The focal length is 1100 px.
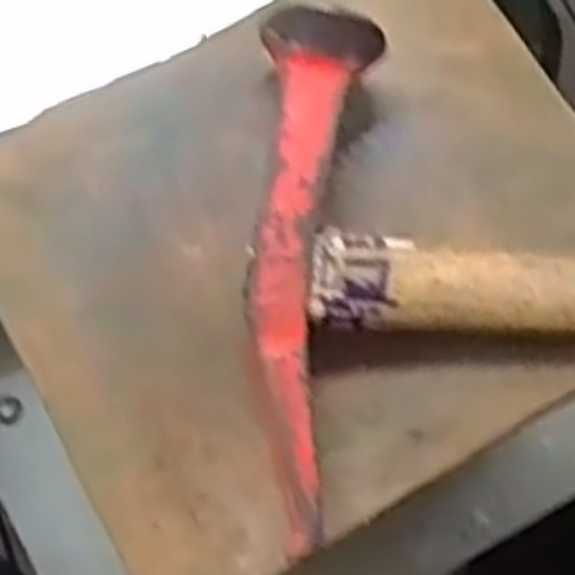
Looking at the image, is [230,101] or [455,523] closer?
[230,101]

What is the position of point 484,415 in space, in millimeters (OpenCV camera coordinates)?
(54, 35, 309)

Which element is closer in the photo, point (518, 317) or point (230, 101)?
point (518, 317)

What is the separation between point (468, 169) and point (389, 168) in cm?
2.3

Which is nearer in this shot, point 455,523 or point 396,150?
point 396,150

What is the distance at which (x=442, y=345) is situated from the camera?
12.28 inches

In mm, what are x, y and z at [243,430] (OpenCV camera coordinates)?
(-12, 40, 307)

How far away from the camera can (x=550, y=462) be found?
457mm

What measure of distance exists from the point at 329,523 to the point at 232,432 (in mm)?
36

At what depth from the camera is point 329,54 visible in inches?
12.05

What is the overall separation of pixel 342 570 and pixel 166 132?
21.2cm

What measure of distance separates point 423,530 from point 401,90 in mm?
202

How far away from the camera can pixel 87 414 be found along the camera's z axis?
12.09 inches

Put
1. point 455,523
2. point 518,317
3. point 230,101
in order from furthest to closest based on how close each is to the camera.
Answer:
1. point 455,523
2. point 230,101
3. point 518,317

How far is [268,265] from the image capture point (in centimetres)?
29.3

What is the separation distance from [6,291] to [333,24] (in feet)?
0.394

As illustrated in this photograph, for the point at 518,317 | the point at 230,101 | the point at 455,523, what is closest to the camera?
the point at 518,317

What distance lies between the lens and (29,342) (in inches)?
12.27

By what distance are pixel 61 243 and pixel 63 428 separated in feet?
0.177

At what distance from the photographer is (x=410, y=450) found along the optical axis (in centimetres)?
30.7

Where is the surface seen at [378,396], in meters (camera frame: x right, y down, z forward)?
(0.025, 0.030, 0.310)

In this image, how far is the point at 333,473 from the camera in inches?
12.05

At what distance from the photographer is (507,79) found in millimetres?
339
